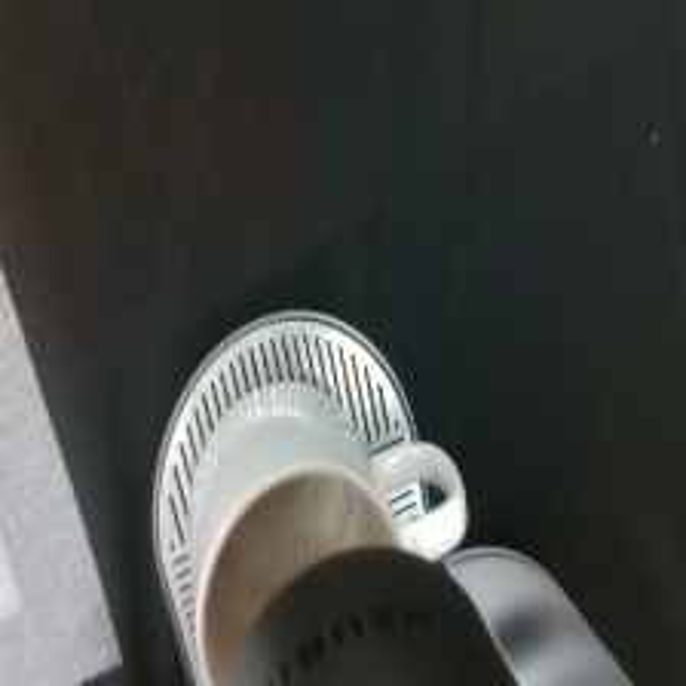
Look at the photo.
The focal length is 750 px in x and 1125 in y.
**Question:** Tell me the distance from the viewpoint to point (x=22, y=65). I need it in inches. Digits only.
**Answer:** 14.8

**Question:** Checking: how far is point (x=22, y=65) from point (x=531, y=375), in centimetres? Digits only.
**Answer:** 30.2

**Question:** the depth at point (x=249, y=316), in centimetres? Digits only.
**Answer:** 41.8

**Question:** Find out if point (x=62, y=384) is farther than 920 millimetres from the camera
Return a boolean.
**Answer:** False

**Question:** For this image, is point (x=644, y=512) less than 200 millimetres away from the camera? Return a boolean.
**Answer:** False

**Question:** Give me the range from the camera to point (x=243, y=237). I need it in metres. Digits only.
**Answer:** 0.410

